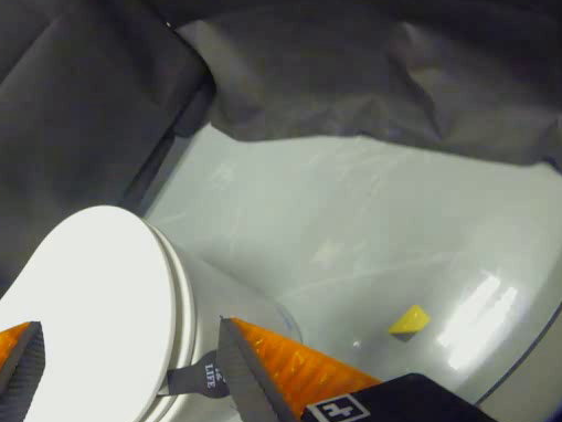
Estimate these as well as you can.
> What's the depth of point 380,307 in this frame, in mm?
The depth is 646 mm.
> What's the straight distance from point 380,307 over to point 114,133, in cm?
71.2 cm
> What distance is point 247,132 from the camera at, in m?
Point 247,132 sits about 0.961 m away.
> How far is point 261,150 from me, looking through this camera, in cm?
90.3 cm.
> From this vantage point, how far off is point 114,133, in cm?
That's 74.6 cm.
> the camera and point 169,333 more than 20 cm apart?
yes
